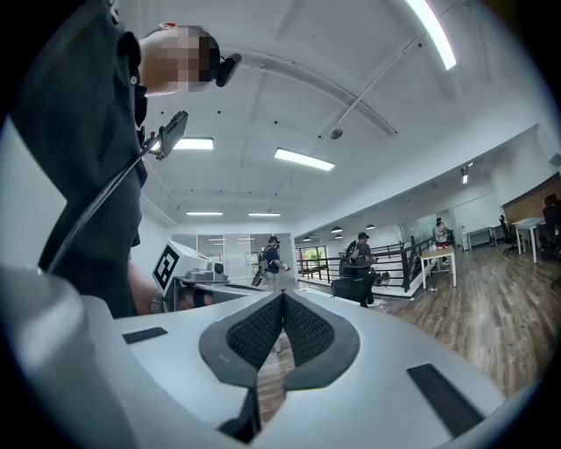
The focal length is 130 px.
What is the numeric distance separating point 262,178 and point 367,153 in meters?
2.980

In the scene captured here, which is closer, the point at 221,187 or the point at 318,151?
the point at 318,151

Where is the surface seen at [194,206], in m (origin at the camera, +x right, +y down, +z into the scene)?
(-3.628, -0.687, 4.854)

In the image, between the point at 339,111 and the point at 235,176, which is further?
the point at 235,176

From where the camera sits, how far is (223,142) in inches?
95.87

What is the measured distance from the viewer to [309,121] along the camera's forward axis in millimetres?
2150

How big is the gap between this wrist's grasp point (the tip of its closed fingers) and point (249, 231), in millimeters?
5491

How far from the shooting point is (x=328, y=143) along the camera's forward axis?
8.781ft

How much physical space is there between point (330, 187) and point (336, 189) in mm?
320

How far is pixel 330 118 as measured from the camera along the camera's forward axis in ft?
6.783

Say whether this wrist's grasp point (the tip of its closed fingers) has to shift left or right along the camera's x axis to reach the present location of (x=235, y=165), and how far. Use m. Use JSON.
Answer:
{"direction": "left", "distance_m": 1.207}

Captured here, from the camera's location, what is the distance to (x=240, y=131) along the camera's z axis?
224.1 centimetres

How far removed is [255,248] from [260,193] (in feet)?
7.421

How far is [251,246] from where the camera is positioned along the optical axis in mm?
5310

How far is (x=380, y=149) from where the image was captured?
2.413 meters

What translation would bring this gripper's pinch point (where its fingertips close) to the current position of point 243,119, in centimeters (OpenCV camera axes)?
(-70.3, -194.4, 189.9)

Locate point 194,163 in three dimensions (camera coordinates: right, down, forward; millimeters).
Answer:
(-2236, -1517, 2837)

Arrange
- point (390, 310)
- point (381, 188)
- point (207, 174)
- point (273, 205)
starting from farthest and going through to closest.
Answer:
point (273, 205) → point (207, 174) → point (381, 188) → point (390, 310)

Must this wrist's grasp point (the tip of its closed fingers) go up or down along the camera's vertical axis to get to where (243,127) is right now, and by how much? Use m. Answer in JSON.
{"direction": "up", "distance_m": 1.894}

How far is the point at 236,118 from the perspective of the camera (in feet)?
6.438

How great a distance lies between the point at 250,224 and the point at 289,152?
4039mm

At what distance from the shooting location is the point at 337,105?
1781 mm

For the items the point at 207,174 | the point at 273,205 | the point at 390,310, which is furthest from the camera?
the point at 273,205

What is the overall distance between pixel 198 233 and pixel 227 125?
4.183m

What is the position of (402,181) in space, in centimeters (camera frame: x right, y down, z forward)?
(241.5, -82.5, 204.1)

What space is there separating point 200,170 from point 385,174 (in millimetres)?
4580
